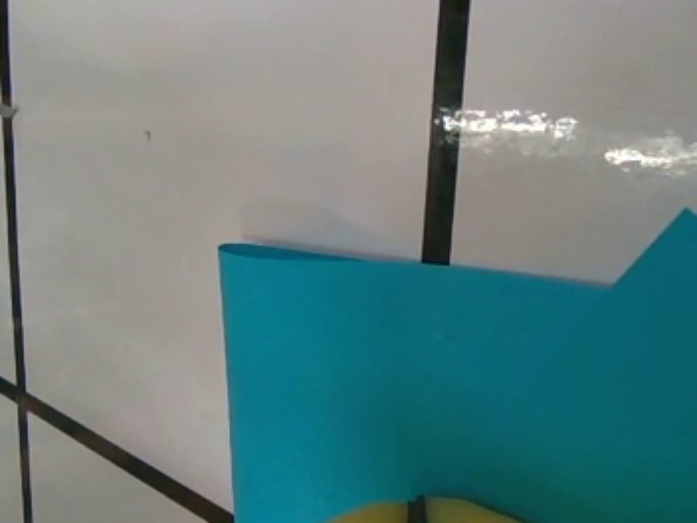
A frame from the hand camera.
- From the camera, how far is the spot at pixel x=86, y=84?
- roughly 13.0 cm
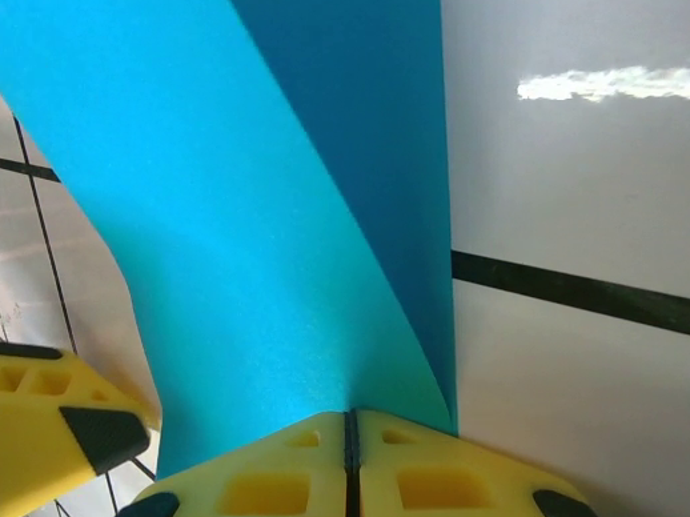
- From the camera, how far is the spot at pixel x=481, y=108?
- roughly 6.1 cm
